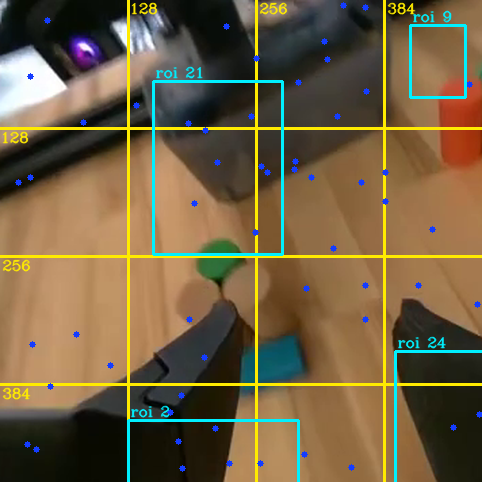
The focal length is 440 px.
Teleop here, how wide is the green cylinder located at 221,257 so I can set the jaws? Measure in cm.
3.0
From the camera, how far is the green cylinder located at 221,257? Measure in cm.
29.8
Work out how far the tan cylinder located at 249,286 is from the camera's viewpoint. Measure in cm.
27.7
